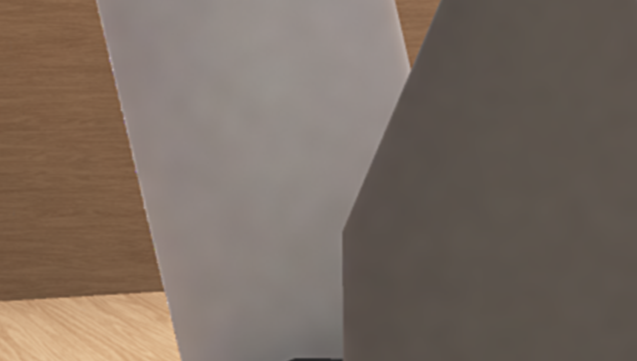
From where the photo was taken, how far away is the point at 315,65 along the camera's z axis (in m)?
0.39

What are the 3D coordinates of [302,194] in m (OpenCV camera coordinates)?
(-0.004, 0.004, 0.384)

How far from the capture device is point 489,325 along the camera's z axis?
254mm

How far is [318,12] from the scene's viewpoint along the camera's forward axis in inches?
15.26

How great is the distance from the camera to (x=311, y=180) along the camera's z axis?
38.4cm

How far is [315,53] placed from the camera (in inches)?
15.22

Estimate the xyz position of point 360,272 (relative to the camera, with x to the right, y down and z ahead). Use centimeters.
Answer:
(0.8, 1.7, 27.4)

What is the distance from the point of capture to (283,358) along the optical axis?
0.39 m

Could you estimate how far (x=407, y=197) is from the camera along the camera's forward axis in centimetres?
26.6

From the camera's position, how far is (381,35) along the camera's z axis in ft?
1.32

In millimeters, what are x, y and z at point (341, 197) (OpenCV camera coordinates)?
(6, 4, 386)

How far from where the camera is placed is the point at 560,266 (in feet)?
0.82
